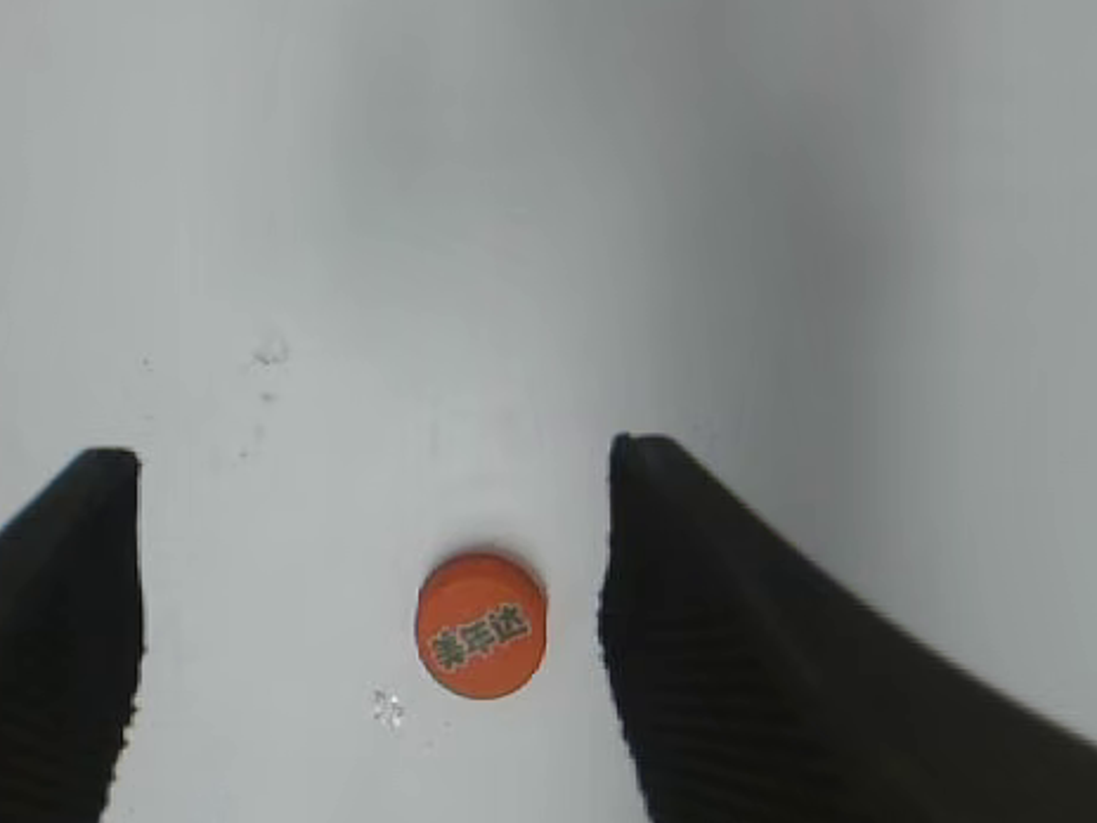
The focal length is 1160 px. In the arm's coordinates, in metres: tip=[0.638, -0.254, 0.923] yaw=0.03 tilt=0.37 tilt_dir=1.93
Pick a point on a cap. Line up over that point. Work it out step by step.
Cap: at (478, 630)
Spot straight below the gripper: (440, 352)
Error right in the picture ≈ 0.009 m
Error up in the picture ≈ -0.060 m
Picture right, in the arm's axes = (cos(yaw), sin(yaw)) = (cos(0.03), sin(0.03)) = (1.000, 0.030)
Picture up, in the arm's axes = (-sin(yaw), cos(yaw)) = (-0.030, 1.000)
Move = error right · picture right + error up · picture up = 0.009 · (1.000, 0.030) + (-0.060) · (-0.030, 1.000) = (0.011, -0.060) m
Target = tip + move = (0.638, -0.254) + (0.011, -0.060) = (0.649, -0.314) m
Distance to move = √(0.011² + (-0.060)²) = 0.061 m
Lined up before moving (within 0.02 m)? 0.061 ≥ 0.02, so no
